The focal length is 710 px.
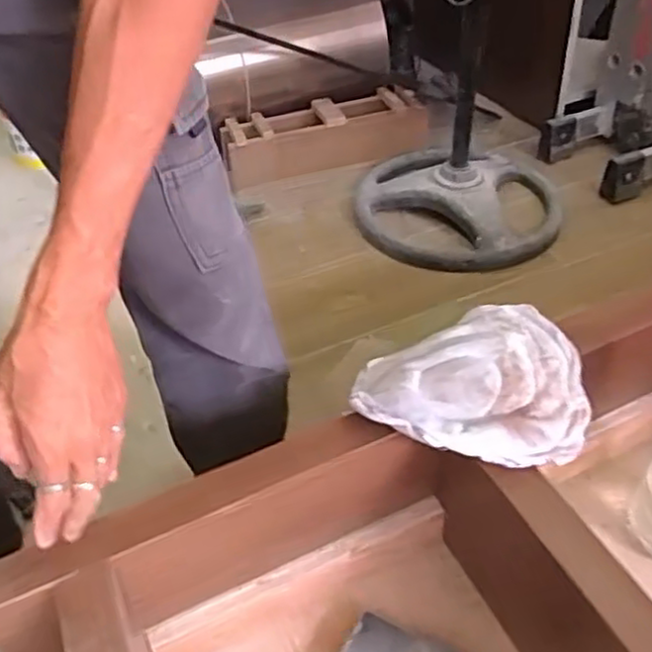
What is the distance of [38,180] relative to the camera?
5.137ft

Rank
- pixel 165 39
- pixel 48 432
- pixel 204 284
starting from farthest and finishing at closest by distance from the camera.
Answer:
pixel 204 284, pixel 48 432, pixel 165 39

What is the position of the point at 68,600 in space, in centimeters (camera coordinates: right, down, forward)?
(-17.0, 17.8, 47.9)

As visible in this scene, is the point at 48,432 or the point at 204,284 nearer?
the point at 48,432

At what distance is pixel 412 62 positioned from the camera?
1912 mm

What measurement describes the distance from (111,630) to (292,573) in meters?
0.172

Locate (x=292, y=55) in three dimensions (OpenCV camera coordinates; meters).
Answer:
(-0.079, -0.624, 1.594)

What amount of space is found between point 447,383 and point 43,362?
0.306 meters

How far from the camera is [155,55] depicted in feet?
1.232

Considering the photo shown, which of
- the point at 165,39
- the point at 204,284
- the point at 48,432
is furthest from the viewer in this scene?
the point at 204,284

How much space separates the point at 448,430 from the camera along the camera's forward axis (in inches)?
20.45

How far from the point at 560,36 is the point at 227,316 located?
1.455 metres

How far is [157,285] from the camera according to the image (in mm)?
526

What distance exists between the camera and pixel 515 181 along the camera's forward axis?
1620 millimetres

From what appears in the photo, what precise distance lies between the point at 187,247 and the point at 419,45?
1.677 meters

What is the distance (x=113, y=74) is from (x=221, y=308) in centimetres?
20.8

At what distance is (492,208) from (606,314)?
14.34 inches

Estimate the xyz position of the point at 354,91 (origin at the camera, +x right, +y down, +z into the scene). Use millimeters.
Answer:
(67, -562, 1662)

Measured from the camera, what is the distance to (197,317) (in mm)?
546

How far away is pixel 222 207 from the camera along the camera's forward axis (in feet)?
1.660

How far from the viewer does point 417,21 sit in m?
1.989
